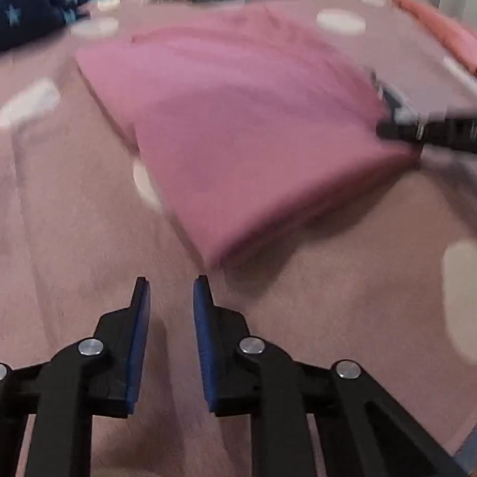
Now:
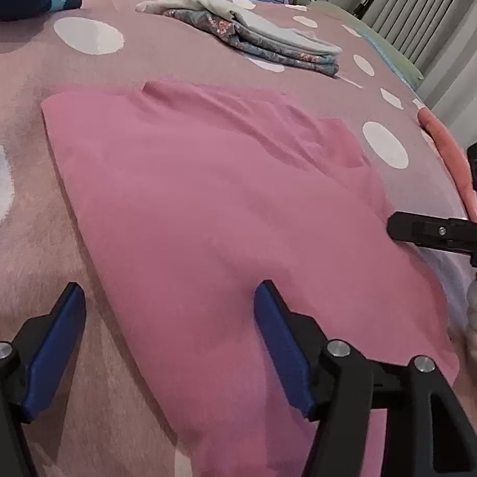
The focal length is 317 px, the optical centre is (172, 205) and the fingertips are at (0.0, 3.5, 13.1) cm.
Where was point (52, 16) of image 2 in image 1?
[69, 26]
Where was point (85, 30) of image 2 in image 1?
[92, 24]
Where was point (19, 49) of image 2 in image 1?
[53, 46]
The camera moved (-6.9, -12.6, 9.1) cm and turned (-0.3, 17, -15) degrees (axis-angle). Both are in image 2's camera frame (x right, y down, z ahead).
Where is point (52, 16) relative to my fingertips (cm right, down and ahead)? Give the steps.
Match in image 1: (69, 26)
Lens distortion: too large to triangulate
Depth by eye ~ 24.4 cm
Right of the camera ~ -11.3 cm
Down from the camera ~ -17.9 cm
Offset = (right, down, depth) - fingertips = (-11.3, -17.9, 24.4) - (0.0, 3.5, 13.1) = (-11.3, -21.4, 11.3) cm
Between the fingers? no
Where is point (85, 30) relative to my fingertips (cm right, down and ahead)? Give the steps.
Match in image 1: (92, 24)
Lens distortion: too large to triangulate
Depth by eye ~ 24.8 cm
Right of the camera ~ -7.9 cm
Down from the camera ~ -15.9 cm
Offset = (right, down, depth) - fingertips = (-7.9, -15.9, 24.8) - (0.0, 3.5, 13.1) = (-7.9, -19.4, 11.7) cm
Between the fingers? no
